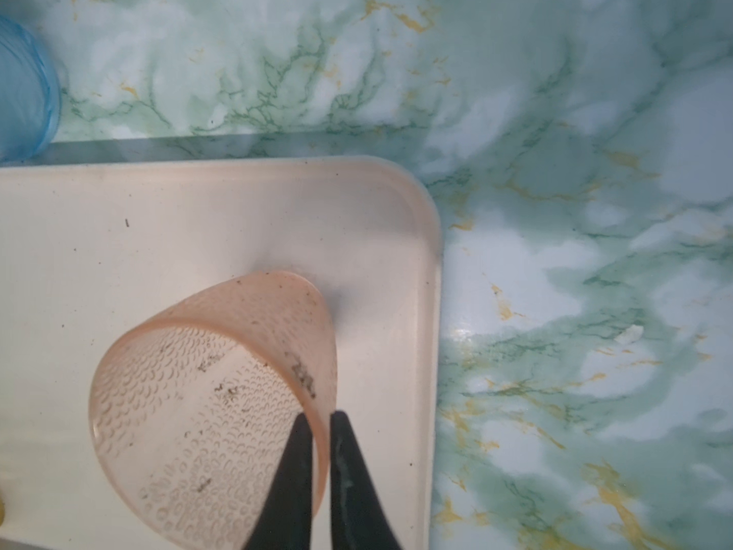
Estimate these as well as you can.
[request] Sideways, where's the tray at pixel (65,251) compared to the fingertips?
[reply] left by 14.0 centimetres
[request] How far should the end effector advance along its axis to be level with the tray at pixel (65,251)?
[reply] 10.6 centimetres
